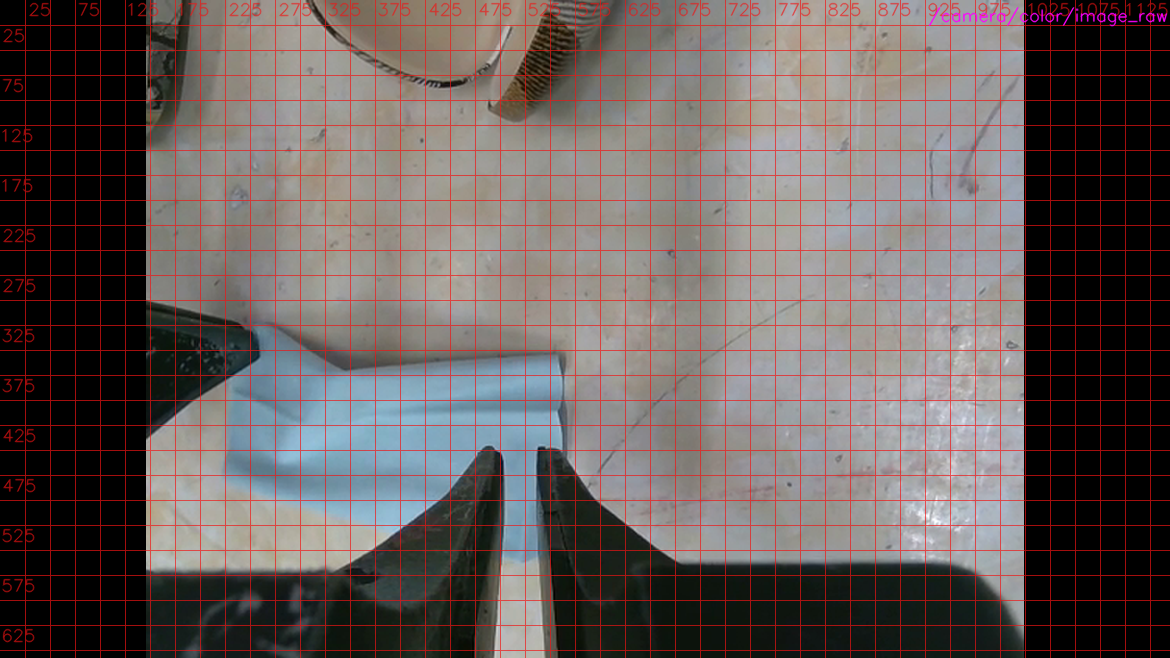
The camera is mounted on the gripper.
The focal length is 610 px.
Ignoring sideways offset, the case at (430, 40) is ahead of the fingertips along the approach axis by 4.3 inches.
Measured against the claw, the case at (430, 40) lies left.
